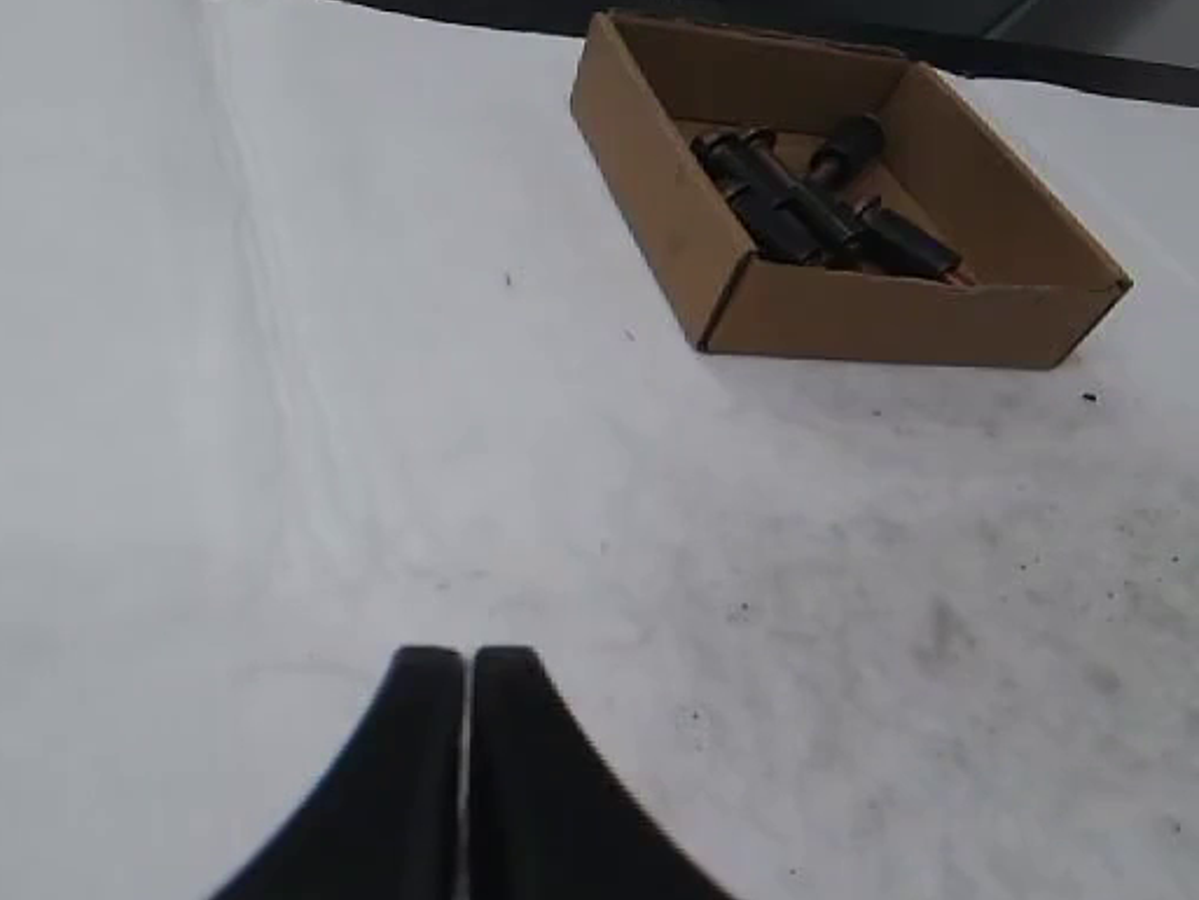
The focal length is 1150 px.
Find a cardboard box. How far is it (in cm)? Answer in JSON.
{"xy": [756, 319], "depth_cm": 36.6}
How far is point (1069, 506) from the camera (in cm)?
36.4
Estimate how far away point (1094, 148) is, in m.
0.587
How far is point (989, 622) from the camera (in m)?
0.317
